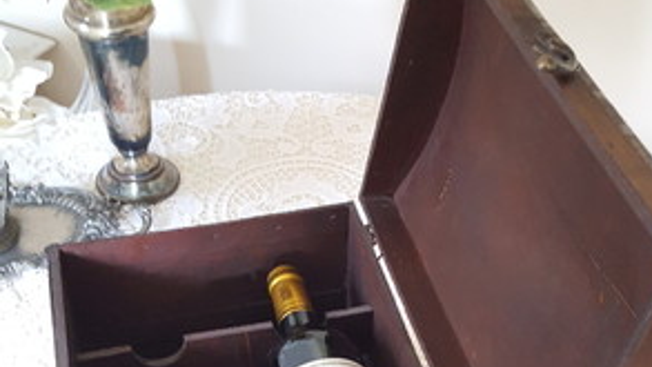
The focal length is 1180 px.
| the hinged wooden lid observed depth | 31.2 in |
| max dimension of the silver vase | 7.1 in |
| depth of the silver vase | 42.8 in |
